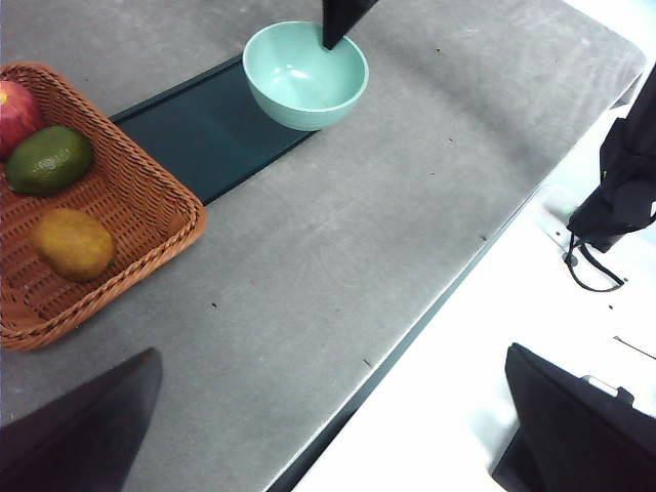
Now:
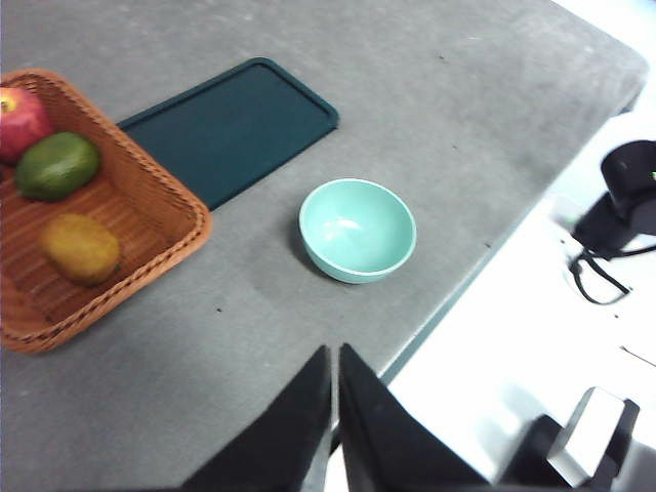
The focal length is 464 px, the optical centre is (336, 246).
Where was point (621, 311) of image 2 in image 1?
[616, 301]
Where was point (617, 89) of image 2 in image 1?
[613, 81]
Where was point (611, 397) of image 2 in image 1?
[604, 385]
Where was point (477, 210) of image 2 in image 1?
[473, 203]
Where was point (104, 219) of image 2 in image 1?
[97, 214]
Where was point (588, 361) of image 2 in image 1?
[584, 353]
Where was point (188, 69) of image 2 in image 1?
[181, 61]
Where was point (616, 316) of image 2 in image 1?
[610, 306]
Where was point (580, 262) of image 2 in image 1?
[575, 254]
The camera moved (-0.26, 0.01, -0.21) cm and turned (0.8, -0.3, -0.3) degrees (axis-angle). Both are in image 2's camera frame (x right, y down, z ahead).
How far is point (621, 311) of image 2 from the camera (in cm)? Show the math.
Same point in image 1: (616, 301)
Lens distortion: small
With the camera's turn undone = (616, 301) rotated by (-0.8, 0.3, 0.3) degrees = (620, 309)
Disparity in y = 309 - 311 = -2 px, too small to triangulate
Depth: about 52.9 cm
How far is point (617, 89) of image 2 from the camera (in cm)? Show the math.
Same point in image 1: (613, 81)
Lens distortion: small
With the camera's turn undone = (613, 81) rotated by (-0.8, 0.3, 0.3) degrees = (616, 89)
Disparity in x = 616 - 617 = -1 px, too small to triangulate
Depth: about 78.7 cm
